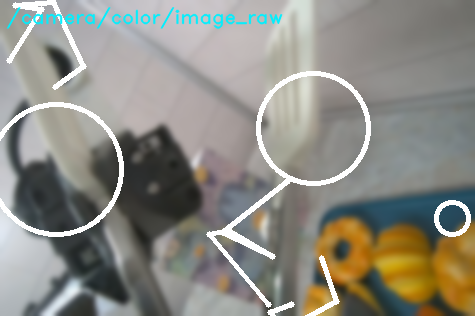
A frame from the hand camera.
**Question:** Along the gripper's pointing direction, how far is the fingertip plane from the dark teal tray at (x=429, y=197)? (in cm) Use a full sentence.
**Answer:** Along where the gripper points, the separation between its tips and the dark teal tray at (x=429, y=197) is 23.2 centimeters.

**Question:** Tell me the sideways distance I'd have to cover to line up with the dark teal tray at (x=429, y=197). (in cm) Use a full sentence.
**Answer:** Measured left/right from the fingertips, the dark teal tray at (x=429, y=197) sits 31.0 centimeters right.

